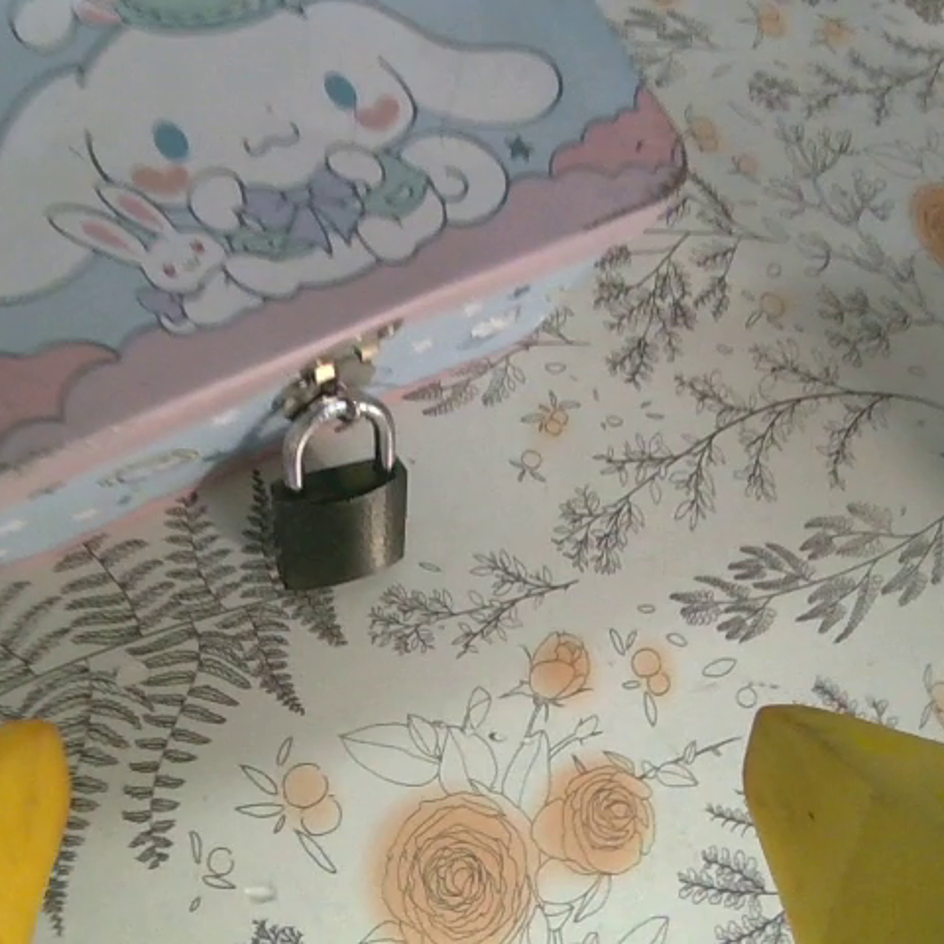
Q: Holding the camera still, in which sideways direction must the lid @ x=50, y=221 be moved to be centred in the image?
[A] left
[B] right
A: B
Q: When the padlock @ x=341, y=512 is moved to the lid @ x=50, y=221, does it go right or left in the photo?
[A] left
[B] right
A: A
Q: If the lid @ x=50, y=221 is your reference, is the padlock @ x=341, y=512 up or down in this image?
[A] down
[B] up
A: A
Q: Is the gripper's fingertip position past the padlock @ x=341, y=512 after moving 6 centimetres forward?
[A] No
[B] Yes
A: A
